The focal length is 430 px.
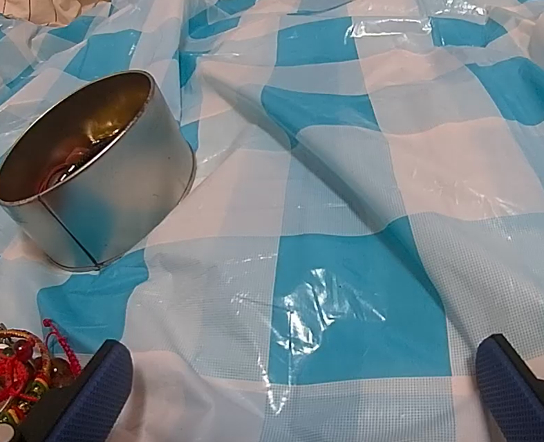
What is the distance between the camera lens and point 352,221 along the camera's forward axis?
0.159 metres

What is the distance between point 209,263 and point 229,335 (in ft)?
0.105

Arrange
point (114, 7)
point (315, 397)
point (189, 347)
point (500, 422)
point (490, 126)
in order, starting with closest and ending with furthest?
point (500, 422) < point (315, 397) < point (189, 347) < point (490, 126) < point (114, 7)

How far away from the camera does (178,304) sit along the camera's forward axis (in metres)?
0.151

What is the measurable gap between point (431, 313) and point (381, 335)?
1.7 cm

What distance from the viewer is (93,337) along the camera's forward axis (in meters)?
0.148

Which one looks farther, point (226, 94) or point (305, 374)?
point (226, 94)

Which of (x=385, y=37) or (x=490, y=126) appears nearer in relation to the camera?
(x=490, y=126)

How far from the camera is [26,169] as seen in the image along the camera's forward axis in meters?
0.219

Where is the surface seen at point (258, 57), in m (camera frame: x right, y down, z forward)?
(-0.011, -0.119, 0.296)

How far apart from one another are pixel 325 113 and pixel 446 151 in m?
0.062

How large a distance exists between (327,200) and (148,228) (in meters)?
0.084

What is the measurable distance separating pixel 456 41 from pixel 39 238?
0.284 m

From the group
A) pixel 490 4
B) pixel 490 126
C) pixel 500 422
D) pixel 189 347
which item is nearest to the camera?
pixel 500 422

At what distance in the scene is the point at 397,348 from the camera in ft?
0.395

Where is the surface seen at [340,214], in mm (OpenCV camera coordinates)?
(26, -3, 163)

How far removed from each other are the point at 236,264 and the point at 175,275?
2.5 centimetres

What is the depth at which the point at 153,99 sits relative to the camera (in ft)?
0.603

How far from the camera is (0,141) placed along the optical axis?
0.270 meters

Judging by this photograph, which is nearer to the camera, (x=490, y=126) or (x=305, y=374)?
(x=305, y=374)

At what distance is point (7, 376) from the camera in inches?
4.97

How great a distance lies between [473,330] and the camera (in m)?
0.114

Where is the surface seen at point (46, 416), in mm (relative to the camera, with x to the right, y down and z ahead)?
(-50, 42, 76)
